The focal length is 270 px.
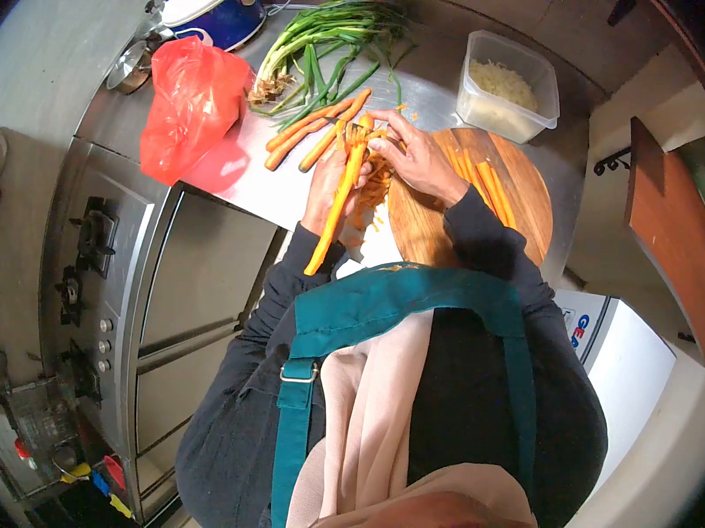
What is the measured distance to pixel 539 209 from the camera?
1.344ft

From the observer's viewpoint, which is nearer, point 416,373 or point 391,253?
point 416,373

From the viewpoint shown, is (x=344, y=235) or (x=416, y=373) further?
(x=344, y=235)

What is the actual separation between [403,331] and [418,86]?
0.485m

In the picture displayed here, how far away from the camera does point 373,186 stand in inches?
17.86

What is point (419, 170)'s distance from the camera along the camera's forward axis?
28.6 centimetres

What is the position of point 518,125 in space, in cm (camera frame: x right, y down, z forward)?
(30.4, -24.9, 37.8)

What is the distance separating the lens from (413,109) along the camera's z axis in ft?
1.487

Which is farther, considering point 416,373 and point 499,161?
point 499,161

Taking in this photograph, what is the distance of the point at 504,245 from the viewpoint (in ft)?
0.995

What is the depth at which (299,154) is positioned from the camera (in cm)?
48.4

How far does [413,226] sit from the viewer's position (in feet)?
1.439

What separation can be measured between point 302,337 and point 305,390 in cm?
5.8

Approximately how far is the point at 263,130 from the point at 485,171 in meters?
0.433

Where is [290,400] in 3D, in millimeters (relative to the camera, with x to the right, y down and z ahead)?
(-45, 102, 181)

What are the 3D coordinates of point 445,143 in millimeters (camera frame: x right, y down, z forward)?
(167, -215, 431)

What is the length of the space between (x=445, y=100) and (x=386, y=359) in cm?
49.7

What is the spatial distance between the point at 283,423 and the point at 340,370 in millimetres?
60

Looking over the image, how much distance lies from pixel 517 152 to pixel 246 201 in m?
0.531

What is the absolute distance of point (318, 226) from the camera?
320 millimetres

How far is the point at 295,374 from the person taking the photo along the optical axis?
19.7 cm
